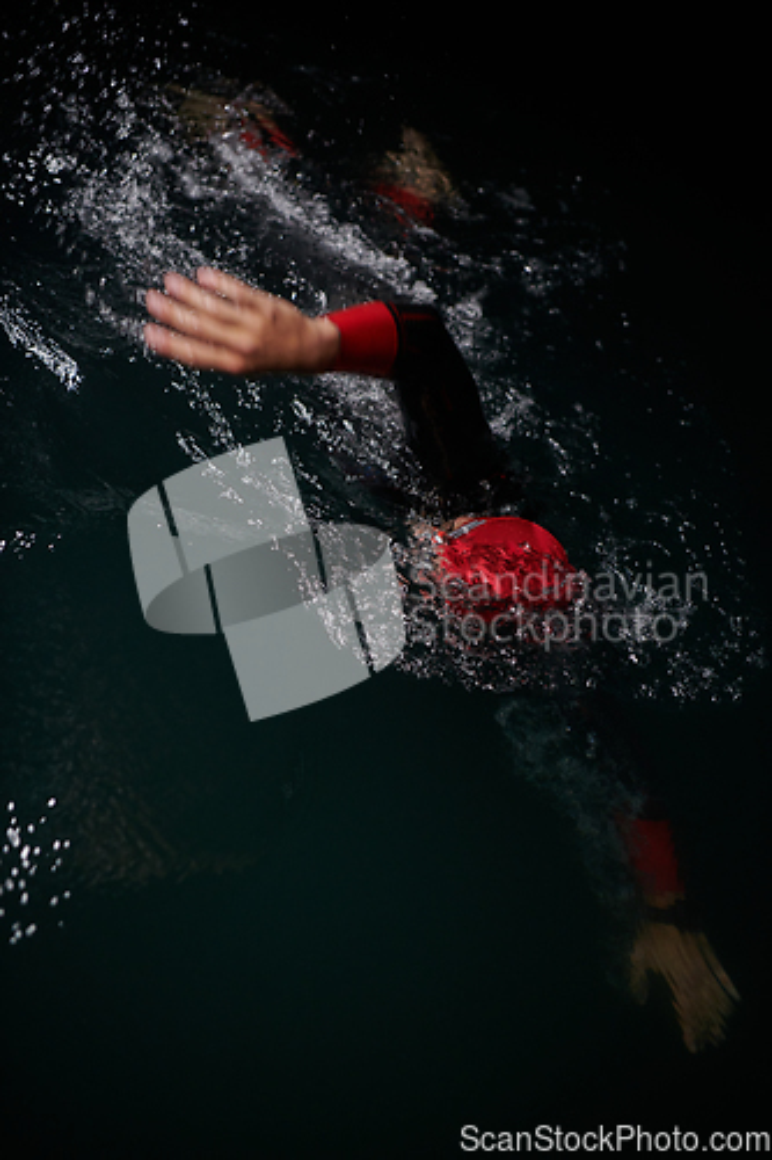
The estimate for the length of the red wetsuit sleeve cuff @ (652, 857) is 4 in.
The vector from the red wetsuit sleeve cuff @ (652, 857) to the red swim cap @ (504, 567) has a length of 16 in.
